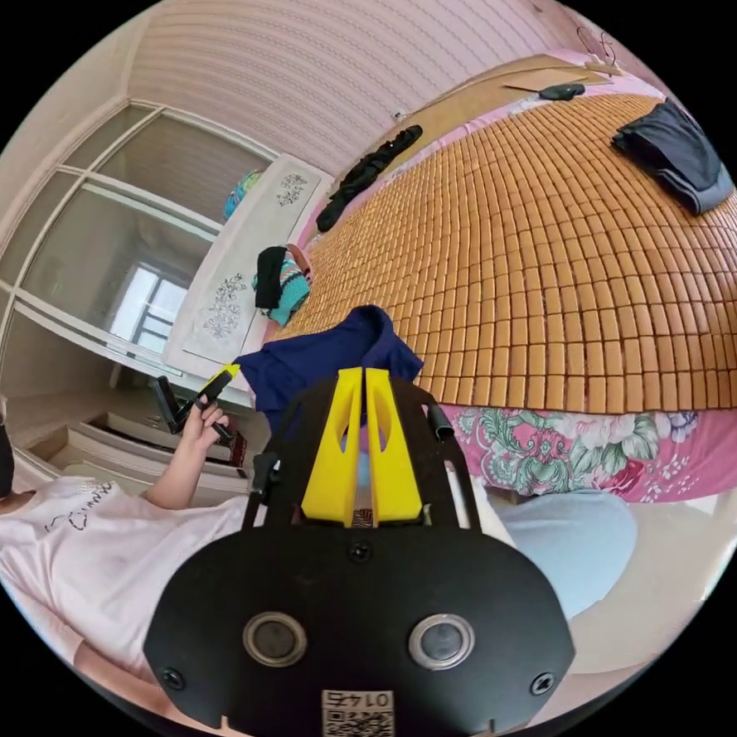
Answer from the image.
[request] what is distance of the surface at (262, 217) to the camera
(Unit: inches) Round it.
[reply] Roughly 47 inches.
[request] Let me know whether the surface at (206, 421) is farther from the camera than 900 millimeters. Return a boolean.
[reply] False
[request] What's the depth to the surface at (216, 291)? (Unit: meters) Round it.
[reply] Estimated at 1.06 meters.
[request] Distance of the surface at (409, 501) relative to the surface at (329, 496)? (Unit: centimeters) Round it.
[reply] The distance is about 2 centimeters.
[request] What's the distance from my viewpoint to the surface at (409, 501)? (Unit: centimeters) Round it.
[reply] I'd estimate 6 centimeters.
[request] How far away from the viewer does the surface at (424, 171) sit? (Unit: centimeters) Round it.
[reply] The depth is 54 centimeters.
